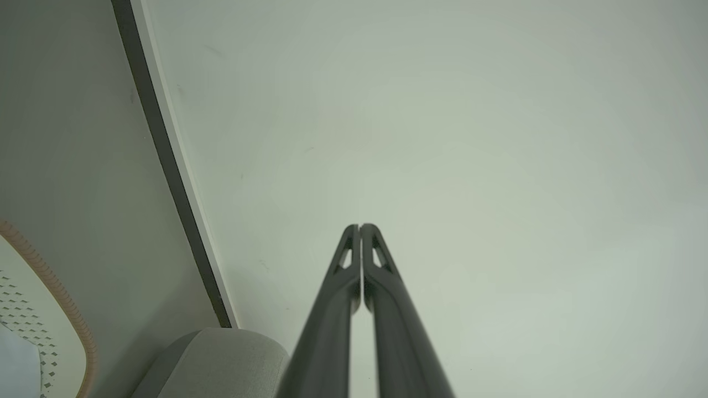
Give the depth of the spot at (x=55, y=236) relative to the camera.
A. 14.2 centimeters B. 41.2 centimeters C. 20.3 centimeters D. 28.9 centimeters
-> B.
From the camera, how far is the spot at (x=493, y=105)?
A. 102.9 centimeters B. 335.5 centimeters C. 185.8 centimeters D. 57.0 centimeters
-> D.
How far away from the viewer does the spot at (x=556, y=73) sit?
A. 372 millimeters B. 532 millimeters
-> B.
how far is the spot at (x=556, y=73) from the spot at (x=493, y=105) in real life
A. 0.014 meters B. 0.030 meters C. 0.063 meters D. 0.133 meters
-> D.
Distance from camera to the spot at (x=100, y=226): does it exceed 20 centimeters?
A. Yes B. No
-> A.
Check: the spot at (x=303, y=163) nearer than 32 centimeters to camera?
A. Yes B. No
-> B.
